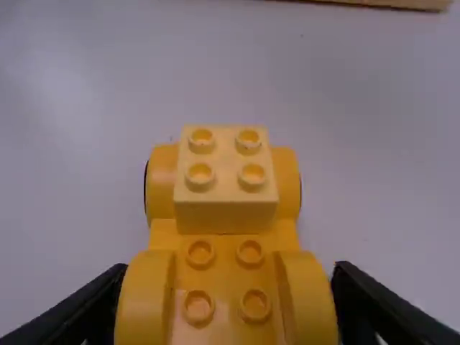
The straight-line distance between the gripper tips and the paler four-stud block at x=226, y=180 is 0.03 metres.
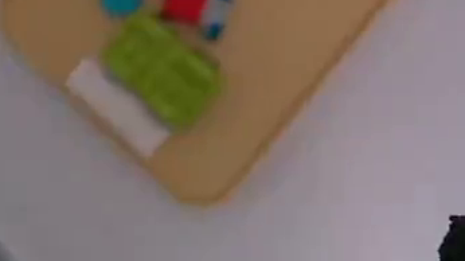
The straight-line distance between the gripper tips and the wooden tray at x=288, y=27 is 0.34 metres.
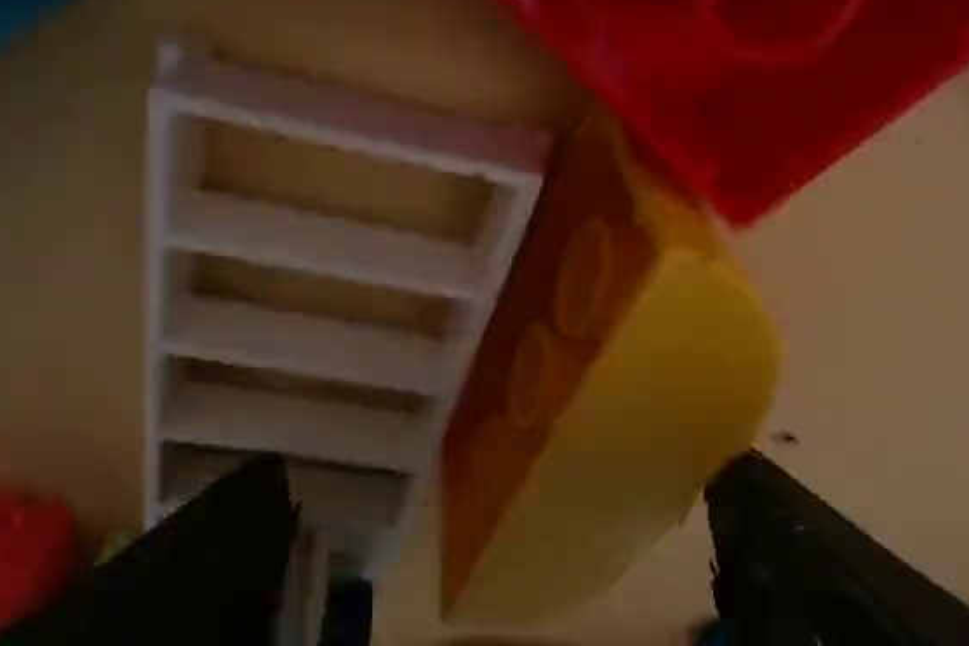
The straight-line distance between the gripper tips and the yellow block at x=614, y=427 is 0.04 metres.
